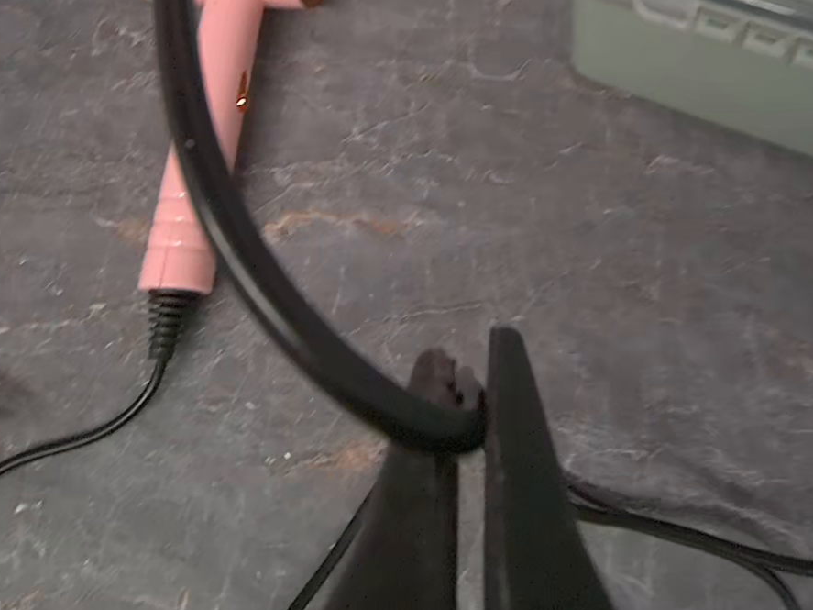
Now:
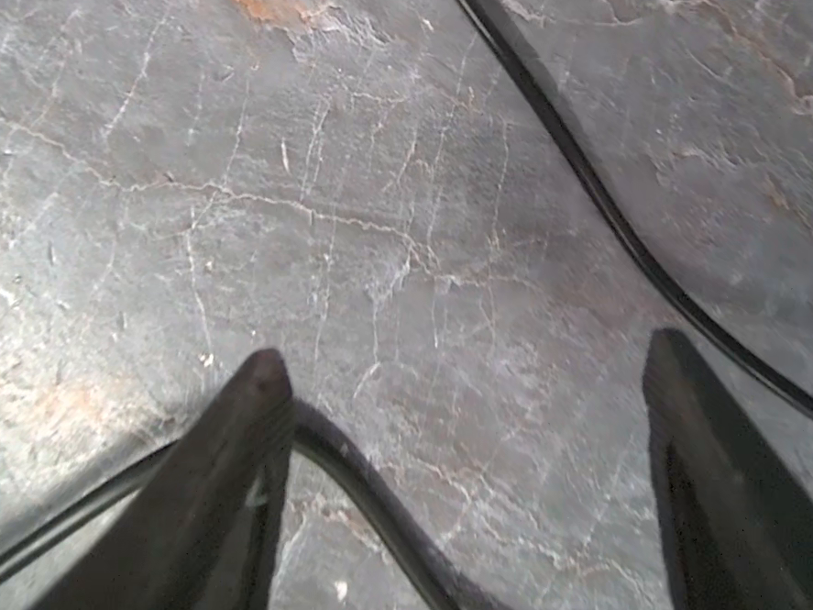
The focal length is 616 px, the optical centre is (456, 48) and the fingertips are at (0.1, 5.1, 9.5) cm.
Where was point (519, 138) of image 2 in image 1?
[522, 237]
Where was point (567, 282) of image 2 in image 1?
[574, 297]
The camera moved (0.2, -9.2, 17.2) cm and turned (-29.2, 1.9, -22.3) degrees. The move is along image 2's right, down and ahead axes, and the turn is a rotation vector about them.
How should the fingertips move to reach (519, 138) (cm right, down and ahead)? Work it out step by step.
Match in image 1: (522, 237)
Lens distortion: small, but non-square pixels can throw off triangulation
Estimated depth ≈ 16.3 cm
Right of the camera ≈ 1.7 cm
Down from the camera ≈ 2.2 cm
Offset = (right, down, depth) - fingertips = (1.7, 2.2, 16.3) - (0.1, 5.1, 9.5) = (1.6, -2.9, 6.8) cm
Would the fingertips close on that exact spot? no
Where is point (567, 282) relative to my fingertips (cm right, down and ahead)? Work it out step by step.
Match in image 1: (574, 297)
Lens distortion: small
Corrected for the turn = (574, 297) rotated by (29.2, -1.9, 22.3) degrees = (508, -3)
Parallax in y = -3 - 282 = -285 px
Pixels from centre = -3 - 48 = -51 px
Depth = (focal length · move down - pixels from centre · move ahead) / parallax = (616 · (-9.2) - (-51) · 17.2) / (-285) = (-5667.2 - (-877.2)) / (-285) = -4790 / (-285) = 16.8 cm
Right of the camera ≈ 3.0 cm
Down from the camera ≈ 5.9 cm
Offset = (right, down, depth) - fingertips = (3.0, 5.9, 16.8) - (0.1, 5.1, 9.5) = (2.9, 0.8, 7.3) cm
Would the fingertips close on that exact spot? no
